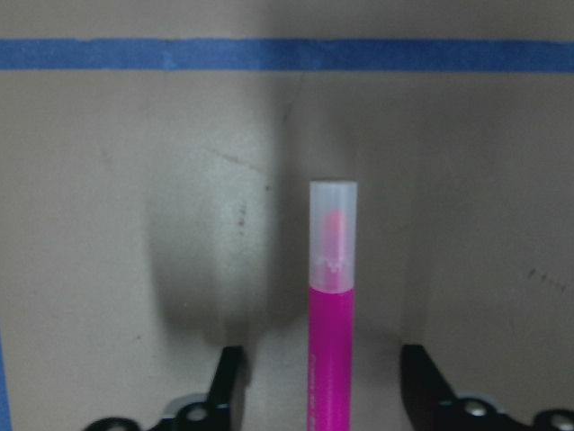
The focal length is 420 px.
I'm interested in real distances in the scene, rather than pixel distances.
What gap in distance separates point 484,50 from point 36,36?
0.15m

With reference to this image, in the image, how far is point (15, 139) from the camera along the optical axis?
0.472 feet

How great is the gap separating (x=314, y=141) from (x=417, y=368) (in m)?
0.08

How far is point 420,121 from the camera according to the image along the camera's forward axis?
141 millimetres

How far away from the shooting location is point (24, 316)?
15.5 cm

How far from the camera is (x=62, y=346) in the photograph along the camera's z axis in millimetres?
156

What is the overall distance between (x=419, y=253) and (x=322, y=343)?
1.85 inches

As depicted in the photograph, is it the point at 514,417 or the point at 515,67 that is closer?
the point at 515,67

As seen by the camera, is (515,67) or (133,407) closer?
(515,67)

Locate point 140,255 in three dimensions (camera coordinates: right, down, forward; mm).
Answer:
(-52, 14, 150)

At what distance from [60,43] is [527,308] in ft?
0.61

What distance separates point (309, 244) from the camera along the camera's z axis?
149 millimetres

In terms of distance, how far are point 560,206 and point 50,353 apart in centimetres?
19.3

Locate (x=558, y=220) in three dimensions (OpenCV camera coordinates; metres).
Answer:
(0.096, 0.002, 0.147)

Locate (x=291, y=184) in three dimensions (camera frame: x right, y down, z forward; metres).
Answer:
(0.002, -0.011, 0.145)

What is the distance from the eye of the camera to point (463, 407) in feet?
0.36

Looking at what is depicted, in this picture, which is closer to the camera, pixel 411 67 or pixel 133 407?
pixel 411 67

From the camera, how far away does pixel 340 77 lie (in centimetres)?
13.9

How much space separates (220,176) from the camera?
14.5 centimetres

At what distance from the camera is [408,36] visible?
0.14 meters

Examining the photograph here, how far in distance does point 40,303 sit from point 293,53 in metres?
0.13
